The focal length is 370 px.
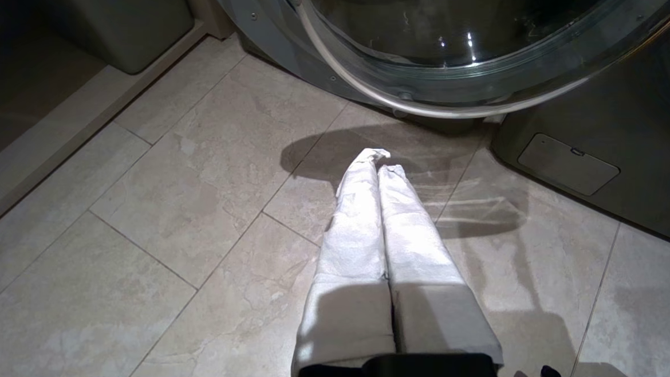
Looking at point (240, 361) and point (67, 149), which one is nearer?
point (240, 361)

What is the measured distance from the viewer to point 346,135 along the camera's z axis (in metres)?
0.920

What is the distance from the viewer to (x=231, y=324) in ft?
2.347

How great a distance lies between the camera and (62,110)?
93.6 cm

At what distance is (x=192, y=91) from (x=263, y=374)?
0.721 m

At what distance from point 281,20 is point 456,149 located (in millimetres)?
602

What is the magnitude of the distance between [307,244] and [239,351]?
24.0cm

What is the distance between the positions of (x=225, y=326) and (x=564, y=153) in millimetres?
740

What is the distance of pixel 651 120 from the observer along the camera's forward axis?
58.5 cm

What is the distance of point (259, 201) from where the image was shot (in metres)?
0.839

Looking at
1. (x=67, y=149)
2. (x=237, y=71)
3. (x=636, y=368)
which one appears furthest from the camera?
(x=237, y=71)

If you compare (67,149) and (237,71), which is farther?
(237,71)

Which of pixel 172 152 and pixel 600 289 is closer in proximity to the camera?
pixel 600 289

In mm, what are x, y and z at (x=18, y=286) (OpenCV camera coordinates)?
(-638, 198, 764)

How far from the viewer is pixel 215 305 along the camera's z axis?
28.86 inches

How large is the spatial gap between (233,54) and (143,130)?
0.325 metres

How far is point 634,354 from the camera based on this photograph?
26.29 inches

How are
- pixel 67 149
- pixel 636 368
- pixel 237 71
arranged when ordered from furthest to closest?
1. pixel 237 71
2. pixel 67 149
3. pixel 636 368

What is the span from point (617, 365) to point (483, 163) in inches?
18.27

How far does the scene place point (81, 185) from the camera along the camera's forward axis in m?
0.869

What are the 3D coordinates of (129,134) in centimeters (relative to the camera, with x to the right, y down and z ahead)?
(-50.6, -13.2, 93.5)

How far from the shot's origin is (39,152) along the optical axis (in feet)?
2.880

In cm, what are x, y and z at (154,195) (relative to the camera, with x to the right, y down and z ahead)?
(-40.4, 1.6, 85.1)
